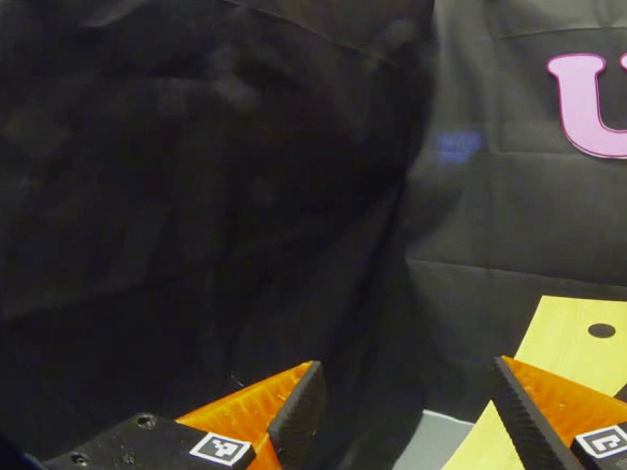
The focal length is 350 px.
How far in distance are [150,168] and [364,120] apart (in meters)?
0.405

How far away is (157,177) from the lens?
32.0 cm

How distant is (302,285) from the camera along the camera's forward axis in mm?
533

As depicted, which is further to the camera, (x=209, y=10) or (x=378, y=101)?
(x=378, y=101)

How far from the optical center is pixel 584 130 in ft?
1.713

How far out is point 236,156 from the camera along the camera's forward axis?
39.1 cm

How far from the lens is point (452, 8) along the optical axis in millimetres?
674

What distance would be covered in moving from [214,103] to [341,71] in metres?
0.261

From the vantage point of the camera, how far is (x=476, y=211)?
0.760 metres

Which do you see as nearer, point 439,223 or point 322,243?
point 322,243

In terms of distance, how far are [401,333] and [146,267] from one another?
736 millimetres

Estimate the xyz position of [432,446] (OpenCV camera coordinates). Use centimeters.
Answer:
(34.3, 85.9, 92.8)

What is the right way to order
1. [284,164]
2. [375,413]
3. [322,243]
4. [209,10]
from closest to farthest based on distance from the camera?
1. [209,10]
2. [284,164]
3. [322,243]
4. [375,413]

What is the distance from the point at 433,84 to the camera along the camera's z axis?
0.752 m

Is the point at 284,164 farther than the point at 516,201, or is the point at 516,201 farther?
the point at 516,201

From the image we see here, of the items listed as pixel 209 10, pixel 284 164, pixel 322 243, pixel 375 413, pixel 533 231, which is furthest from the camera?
pixel 375 413

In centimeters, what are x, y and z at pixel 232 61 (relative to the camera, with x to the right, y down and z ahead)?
(-10.7, -21.9, 34.3)

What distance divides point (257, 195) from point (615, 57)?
0.783m

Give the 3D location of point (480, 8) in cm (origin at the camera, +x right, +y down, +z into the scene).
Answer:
(39.6, -68.0, 62.5)

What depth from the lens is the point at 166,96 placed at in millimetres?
300

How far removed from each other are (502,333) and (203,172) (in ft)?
2.737

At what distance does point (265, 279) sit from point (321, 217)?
0.496ft

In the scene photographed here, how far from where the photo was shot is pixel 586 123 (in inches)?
20.22
